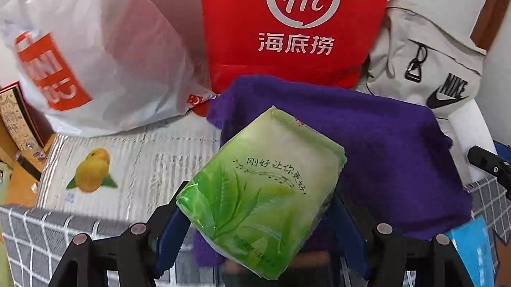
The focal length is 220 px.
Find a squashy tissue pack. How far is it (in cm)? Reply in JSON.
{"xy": [261, 191], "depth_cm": 8.7}
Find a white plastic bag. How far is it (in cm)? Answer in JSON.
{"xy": [86, 41], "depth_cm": 12.6}
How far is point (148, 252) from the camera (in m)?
0.062
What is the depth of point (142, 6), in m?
0.169
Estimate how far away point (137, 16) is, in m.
0.166
